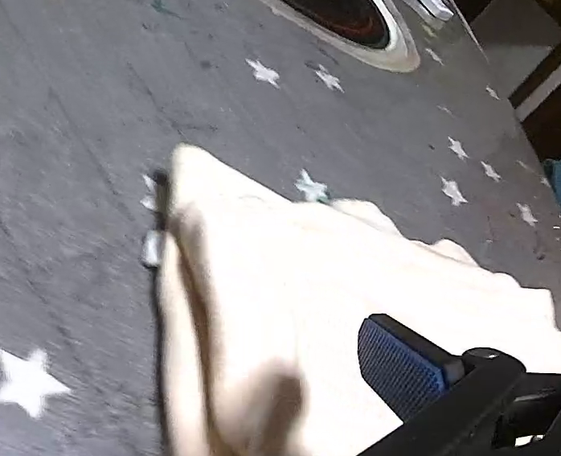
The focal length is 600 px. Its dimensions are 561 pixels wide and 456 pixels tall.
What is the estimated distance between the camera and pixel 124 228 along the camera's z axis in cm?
21.3

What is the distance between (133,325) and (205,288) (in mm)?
27

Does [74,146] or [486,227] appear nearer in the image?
[74,146]

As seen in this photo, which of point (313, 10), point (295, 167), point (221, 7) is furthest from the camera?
point (313, 10)

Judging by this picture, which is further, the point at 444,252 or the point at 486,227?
the point at 486,227

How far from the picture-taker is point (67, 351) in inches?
6.75

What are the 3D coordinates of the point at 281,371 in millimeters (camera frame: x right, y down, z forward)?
(1, 45, 185)

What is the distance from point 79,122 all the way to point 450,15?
2.167ft

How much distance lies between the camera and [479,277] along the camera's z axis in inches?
12.24

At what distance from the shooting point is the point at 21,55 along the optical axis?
23.0 centimetres

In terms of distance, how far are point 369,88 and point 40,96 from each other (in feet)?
0.893

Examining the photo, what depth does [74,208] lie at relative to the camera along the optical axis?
0.670 feet

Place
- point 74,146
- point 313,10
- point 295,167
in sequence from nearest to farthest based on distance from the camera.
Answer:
point 74,146 < point 295,167 < point 313,10

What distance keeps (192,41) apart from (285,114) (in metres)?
0.067

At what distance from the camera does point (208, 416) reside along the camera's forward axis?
17.8cm

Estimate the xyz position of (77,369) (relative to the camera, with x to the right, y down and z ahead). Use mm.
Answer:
(-60, 44, 170)

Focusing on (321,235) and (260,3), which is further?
(260,3)

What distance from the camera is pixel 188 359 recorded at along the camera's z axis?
185 millimetres

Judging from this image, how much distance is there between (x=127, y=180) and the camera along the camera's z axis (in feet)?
0.750

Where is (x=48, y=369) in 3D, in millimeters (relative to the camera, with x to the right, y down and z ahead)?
(-67, 43, 163)

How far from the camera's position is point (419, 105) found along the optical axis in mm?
483

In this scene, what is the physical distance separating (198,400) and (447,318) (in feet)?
0.460
